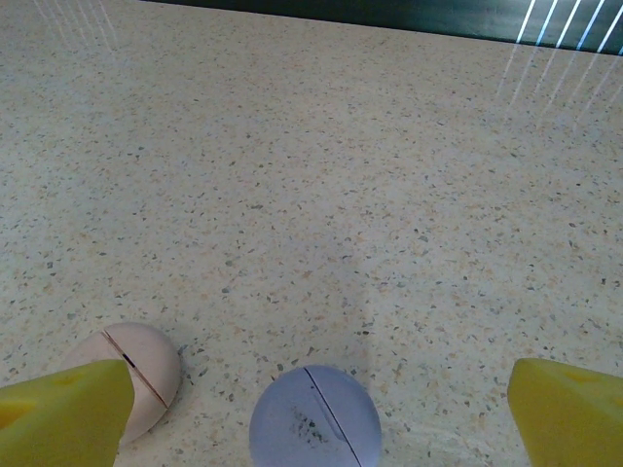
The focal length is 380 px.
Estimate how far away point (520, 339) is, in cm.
18.0
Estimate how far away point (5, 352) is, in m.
0.179
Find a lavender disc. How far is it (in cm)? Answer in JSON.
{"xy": [313, 424], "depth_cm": 13.8}
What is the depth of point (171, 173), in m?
0.258
